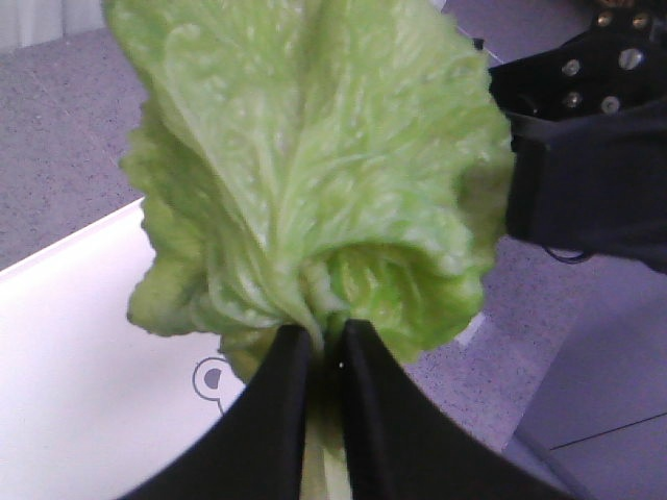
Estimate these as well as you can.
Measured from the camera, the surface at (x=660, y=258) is 119 millimeters away.
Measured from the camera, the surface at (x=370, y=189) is 109 millimeters away.
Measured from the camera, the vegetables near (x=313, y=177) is 107 millimeters away.
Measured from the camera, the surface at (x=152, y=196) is 119 millimeters away.
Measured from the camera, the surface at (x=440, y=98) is 121 millimeters away.
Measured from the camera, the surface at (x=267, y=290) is 104 millimeters away.
